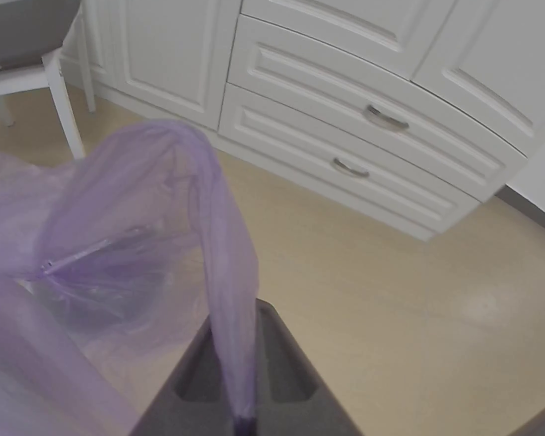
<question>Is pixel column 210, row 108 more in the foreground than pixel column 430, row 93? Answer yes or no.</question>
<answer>No</answer>
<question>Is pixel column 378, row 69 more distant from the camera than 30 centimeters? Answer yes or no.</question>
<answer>Yes</answer>
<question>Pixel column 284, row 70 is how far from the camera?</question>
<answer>53.0 centimeters</answer>
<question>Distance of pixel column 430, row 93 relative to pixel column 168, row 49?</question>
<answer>65.8 centimeters</answer>
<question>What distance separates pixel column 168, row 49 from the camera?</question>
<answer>55.1 centimeters</answer>
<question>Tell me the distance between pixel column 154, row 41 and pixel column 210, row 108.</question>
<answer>24.8 centimeters</answer>
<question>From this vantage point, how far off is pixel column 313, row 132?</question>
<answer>64.7 centimeters</answer>
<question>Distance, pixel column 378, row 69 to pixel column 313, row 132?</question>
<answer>23.1 centimeters</answer>
